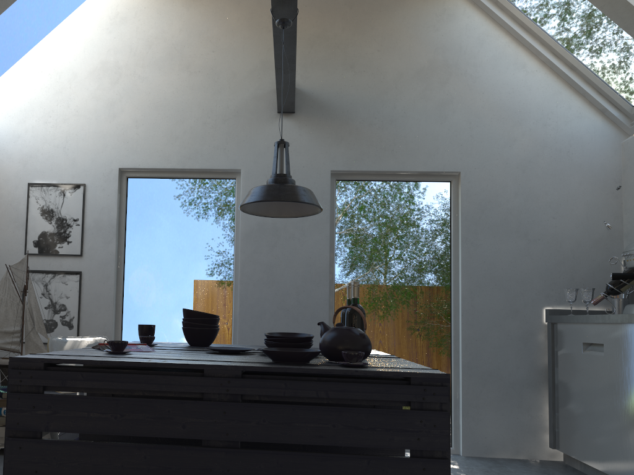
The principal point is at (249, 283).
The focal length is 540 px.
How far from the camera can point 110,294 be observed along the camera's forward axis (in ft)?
13.9

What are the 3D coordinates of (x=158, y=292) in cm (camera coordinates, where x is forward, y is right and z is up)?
(432, -73, -7)

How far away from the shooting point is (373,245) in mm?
4201

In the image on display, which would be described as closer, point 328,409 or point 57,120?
point 328,409

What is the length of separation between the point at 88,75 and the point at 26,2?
28.0 feet

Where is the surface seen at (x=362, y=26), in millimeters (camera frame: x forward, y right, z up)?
(4251, 904, 2022)

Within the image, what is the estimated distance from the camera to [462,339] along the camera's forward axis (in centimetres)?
404

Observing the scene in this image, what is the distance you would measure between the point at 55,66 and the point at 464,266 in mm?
3594

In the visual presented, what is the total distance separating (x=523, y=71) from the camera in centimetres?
414

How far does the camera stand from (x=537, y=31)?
13.2 feet

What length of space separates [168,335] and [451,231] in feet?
7.71

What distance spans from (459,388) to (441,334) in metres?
0.42

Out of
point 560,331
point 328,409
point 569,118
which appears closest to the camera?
point 328,409

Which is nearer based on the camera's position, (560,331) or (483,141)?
(560,331)

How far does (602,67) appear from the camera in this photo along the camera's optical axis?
387cm

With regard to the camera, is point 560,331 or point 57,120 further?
point 57,120

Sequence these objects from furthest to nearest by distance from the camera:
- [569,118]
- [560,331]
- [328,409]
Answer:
1. [569,118]
2. [560,331]
3. [328,409]

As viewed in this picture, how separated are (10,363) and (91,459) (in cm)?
44

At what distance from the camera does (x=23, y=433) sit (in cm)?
187

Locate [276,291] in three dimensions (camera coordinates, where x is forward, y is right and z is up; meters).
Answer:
(4.16, 0.20, -0.06)

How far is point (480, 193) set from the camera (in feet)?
13.4

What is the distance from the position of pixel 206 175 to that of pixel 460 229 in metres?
2.00

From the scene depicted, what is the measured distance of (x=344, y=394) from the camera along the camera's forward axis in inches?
70.5
